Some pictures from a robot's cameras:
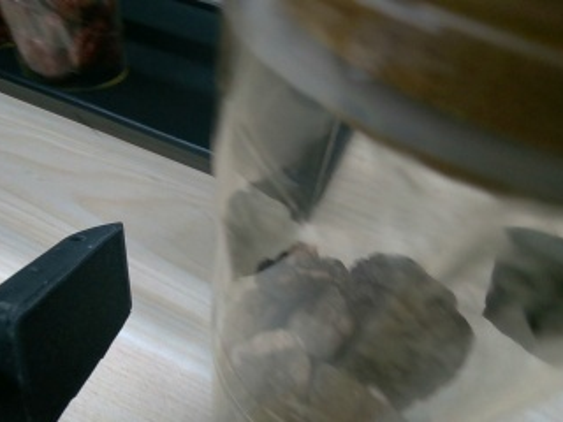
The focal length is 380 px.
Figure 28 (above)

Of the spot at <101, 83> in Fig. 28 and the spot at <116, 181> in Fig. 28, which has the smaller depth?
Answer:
spot at <116, 181> in Fig. 28
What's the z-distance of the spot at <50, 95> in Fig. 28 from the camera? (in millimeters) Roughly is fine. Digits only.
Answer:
242
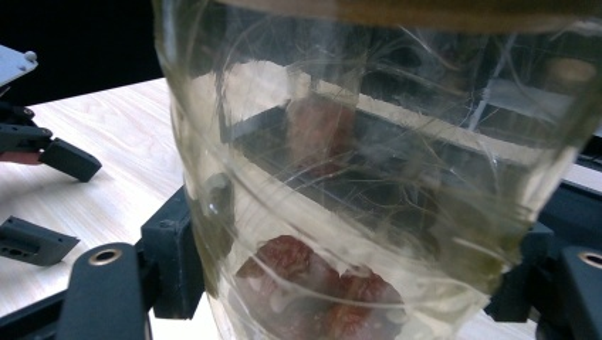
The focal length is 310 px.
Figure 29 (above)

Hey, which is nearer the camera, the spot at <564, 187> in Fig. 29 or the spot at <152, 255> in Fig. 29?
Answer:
spot at <152, 255> in Fig. 29
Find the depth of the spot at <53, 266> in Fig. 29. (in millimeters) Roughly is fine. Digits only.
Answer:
204
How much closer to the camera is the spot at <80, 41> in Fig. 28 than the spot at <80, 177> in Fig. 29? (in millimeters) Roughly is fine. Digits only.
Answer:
43
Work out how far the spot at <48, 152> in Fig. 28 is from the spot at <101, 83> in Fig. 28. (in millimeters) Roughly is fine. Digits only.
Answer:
61
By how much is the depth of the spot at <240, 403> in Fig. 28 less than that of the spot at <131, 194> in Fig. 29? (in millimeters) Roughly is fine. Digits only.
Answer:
139
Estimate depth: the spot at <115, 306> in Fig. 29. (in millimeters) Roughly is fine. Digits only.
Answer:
50
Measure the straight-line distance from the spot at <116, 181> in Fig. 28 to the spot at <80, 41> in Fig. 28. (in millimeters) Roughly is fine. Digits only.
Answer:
94
